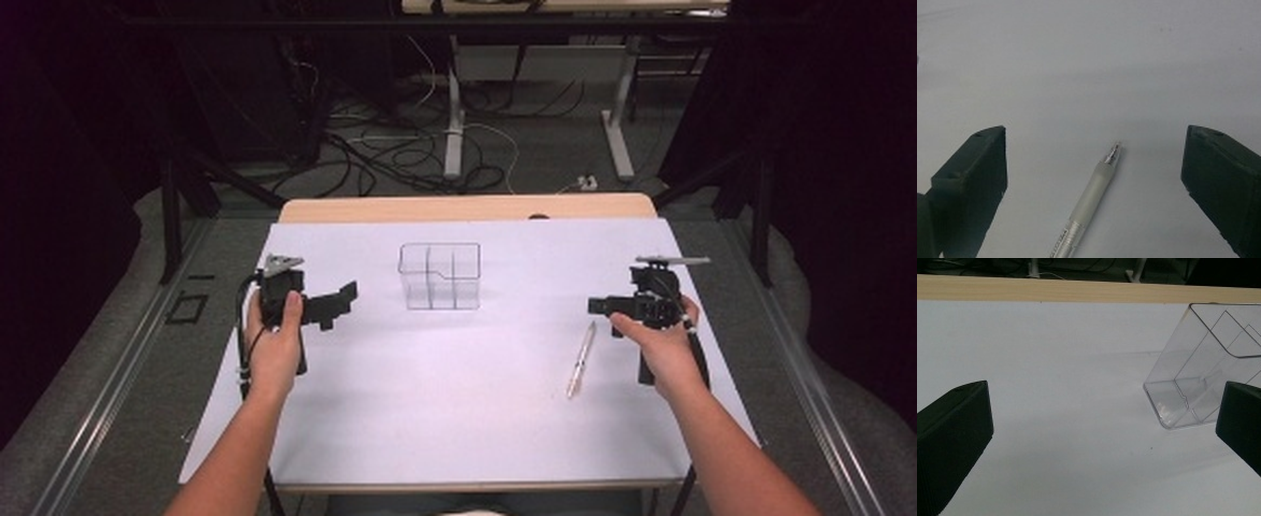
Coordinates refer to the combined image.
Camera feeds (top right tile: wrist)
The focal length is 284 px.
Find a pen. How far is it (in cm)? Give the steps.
Pixel: (1080, 219)
Opposite edges: (1072, 211), (1091, 220)
Apparent size = √((1091 − 1072)² + (220 − 211)²) = 21 px
Actual size ≈ 1.2 cm
Depth = focal length × actual size ÷ apparent size = 284 × 1.2 ÷ 21 = 16.2 cm
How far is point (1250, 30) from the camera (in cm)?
18.1
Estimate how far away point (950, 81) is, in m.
0.24
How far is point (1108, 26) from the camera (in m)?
0.21
